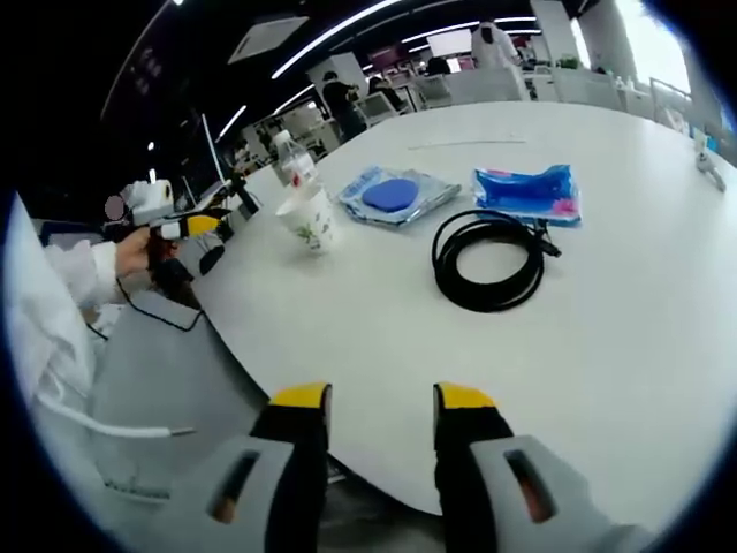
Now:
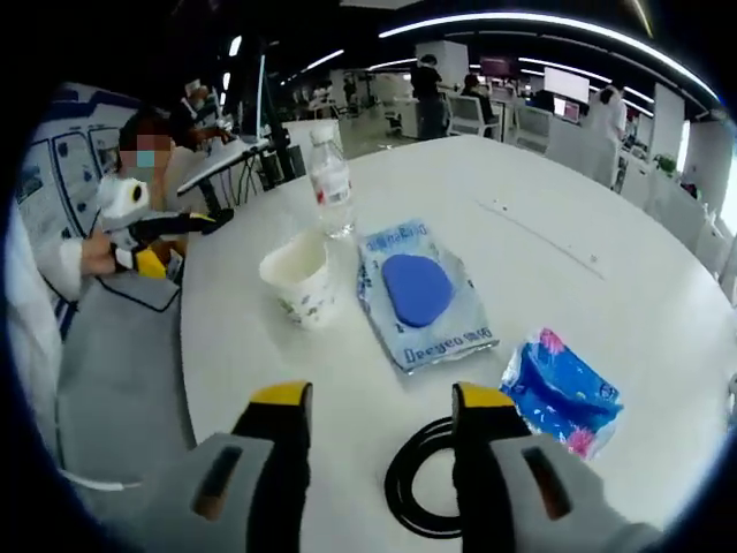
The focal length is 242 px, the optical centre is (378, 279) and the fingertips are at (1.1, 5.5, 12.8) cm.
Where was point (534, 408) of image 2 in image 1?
[510, 206]
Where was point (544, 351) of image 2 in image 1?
[494, 174]
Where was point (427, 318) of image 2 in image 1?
[407, 201]
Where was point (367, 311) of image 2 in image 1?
[364, 218]
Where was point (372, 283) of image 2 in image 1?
[359, 208]
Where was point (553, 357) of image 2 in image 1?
[505, 179]
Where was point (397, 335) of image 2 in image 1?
[391, 214]
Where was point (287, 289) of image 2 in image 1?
[302, 209]
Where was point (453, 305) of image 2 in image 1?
[421, 190]
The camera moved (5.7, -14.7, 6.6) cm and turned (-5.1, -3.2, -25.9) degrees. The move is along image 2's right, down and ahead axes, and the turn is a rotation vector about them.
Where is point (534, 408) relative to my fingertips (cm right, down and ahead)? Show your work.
Match in image 1: (510, 206)
Lens distortion: too large to triangulate
Depth: about 16.3 cm
Right of the camera: about 14.2 cm
Down from the camera: about 11.7 cm
From the fingertips = (right, down, depth) - fingertips = (14.2, 11.7, 16.3) - (1.1, 5.5, 12.8) = (13.1, 6.2, 3.5) cm
Would the fingertips close on that exact spot? no
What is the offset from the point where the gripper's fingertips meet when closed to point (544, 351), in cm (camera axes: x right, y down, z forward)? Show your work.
Match in image 1: (494, 174)
Lens distortion: too large to triangulate
Depth: about 19.1 cm
Right of the camera: about 16.4 cm
Down from the camera: about 7.2 cm
From the fingertips = (right, down, depth) - fingertips = (16.4, 7.2, 19.1) - (1.1, 5.5, 12.8) = (15.3, 1.7, 6.3) cm
Would the fingertips close on that exact spot? no
